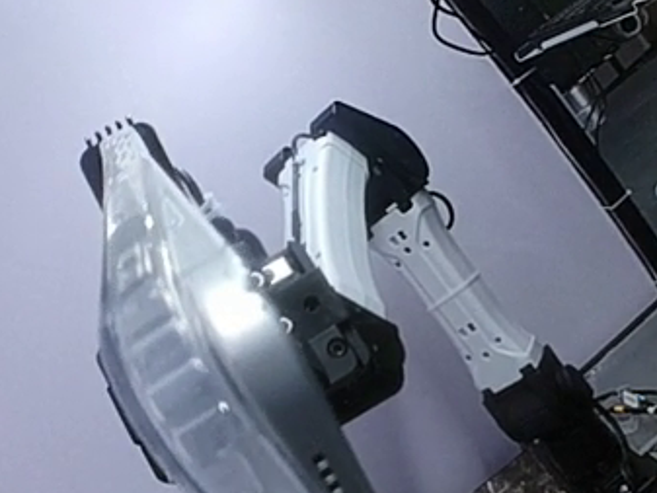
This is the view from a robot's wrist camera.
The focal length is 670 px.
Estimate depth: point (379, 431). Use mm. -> About 831 millimetres.
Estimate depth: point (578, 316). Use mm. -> About 836 millimetres.
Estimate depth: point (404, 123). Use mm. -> About 819 millimetres.
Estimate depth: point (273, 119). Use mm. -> About 822 millimetres.
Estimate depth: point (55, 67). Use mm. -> About 825 millimetres.
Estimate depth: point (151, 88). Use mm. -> About 823 millimetres.
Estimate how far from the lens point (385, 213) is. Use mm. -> About 590 millimetres.
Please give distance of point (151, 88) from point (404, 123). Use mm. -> About 325 millimetres.
